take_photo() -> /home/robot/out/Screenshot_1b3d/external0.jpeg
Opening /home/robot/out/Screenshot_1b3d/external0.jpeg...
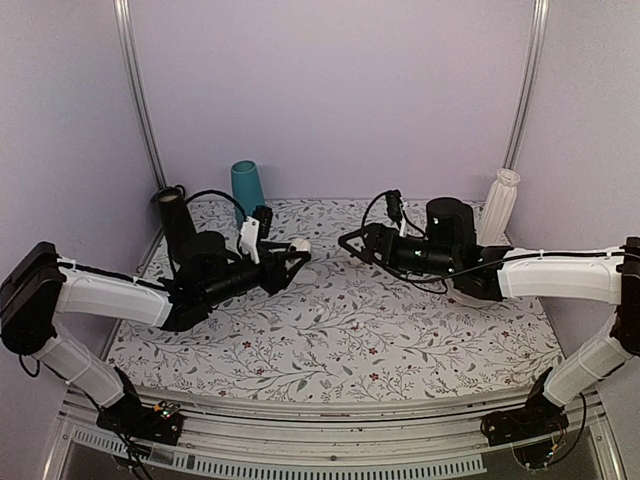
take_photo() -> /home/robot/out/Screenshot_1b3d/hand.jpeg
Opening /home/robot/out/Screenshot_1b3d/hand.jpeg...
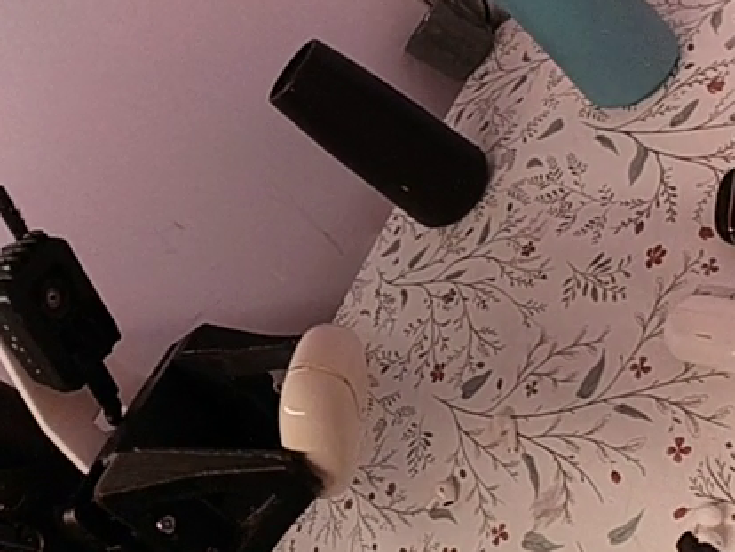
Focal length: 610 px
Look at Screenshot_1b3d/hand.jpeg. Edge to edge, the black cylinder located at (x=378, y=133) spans 9cm.
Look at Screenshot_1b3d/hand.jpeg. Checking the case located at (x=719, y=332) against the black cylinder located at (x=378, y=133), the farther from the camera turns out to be the black cylinder.
